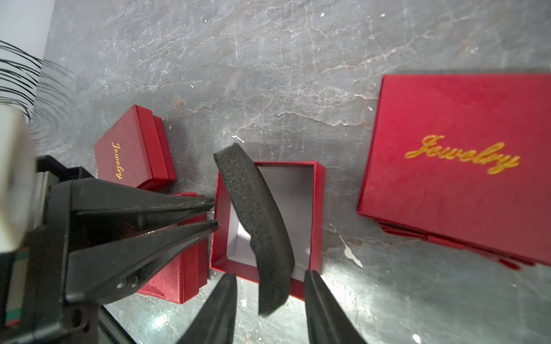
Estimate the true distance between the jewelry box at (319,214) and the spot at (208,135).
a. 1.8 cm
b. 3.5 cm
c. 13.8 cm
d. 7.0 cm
c
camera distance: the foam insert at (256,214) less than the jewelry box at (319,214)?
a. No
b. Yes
b
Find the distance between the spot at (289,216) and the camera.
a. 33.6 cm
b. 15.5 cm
b
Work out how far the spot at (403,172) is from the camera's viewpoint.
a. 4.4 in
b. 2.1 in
a
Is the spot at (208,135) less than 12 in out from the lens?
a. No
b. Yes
b
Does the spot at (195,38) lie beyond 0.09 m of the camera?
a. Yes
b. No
a
